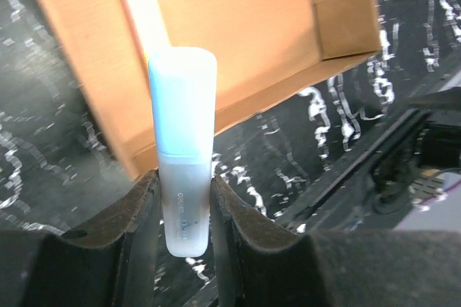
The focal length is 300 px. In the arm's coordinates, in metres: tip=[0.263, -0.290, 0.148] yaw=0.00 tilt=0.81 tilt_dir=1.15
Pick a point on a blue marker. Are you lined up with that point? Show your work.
Blue marker: at (181, 66)
Going straight down, the gripper lands at: (185, 179)
Gap right in the picture ≈ -0.017 m
Gap up in the picture ≈ 0.050 m
Picture right, in the arm's axes = (cos(yaw), sin(yaw)) = (cos(0.00), sin(0.00)) = (1.000, 0.000)
Picture up, in the arm's axes = (-sin(yaw), cos(yaw)) = (0.000, 1.000)
Move = gap right × picture right + gap up × picture up = -0.017 × (1.000, 0.000) + 0.050 × (0.000, 1.000) = (-0.017, 0.050) m
Target = tip + move = (0.263, -0.290) + (-0.017, 0.050) = (0.246, -0.240) m
Length of the move = √((-0.017)² + 0.050²) = 0.053 m
Lined up (within 0.02 m)? 0.053 ≥ 0.02, so no
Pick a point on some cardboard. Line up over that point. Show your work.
Cardboard: at (286, 27)
Going straight down, the gripper lands at: (185, 179)
Gap right in the picture ≈ 0.163 m
Gap up in the picture ≈ 0.111 m
Picture right, in the arm's axes = (cos(yaw), sin(yaw)) = (cos(0.00), sin(0.00)) = (1.000, 0.000)
Picture up, in the arm's axes = (-sin(yaw), cos(yaw)) = (0.000, 1.000)
Move = gap right × picture right + gap up × picture up = 0.163 × (1.000, 0.000) + 0.111 × (0.000, 1.000) = (0.163, 0.111) m
Target = tip + move = (0.263, -0.290) + (0.163, 0.111) = (0.426, -0.179) m
Length of the move = √(0.163² + 0.111²) = 0.197 m
Lined up before the move (within 0.02 m)? 0.197 ≥ 0.02, so no
